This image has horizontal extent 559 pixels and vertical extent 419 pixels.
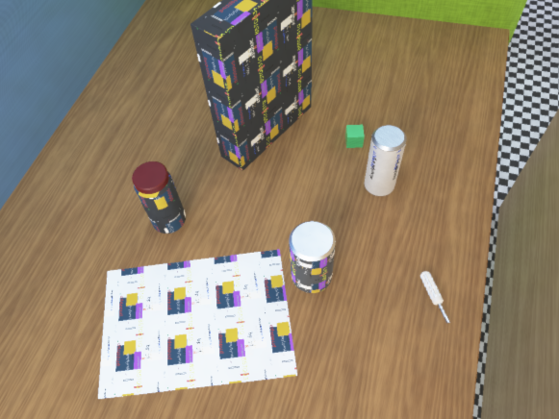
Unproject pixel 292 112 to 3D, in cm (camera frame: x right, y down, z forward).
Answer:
(2.3, -18.7, 96.2)

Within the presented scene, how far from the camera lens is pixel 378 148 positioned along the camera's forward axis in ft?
2.577

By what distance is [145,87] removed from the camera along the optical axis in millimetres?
1071

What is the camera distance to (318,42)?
1119 mm

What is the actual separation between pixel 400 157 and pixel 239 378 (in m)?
0.425

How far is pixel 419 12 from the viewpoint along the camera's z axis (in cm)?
113.0

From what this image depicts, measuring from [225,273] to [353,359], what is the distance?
243 millimetres

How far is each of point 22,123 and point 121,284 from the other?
385 mm

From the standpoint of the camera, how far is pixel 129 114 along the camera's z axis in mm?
1030

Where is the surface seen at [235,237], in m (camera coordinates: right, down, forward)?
(-0.078, 0.049, 0.858)

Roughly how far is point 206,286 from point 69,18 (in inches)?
24.70

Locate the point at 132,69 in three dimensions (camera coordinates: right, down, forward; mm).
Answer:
(-336, -319, 1106)

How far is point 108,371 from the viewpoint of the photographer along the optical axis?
74.2 centimetres

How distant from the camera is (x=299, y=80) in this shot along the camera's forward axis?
0.917 meters

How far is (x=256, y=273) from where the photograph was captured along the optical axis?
82.0 cm

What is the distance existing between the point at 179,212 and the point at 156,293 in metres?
0.141

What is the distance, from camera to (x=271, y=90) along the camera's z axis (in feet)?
2.821
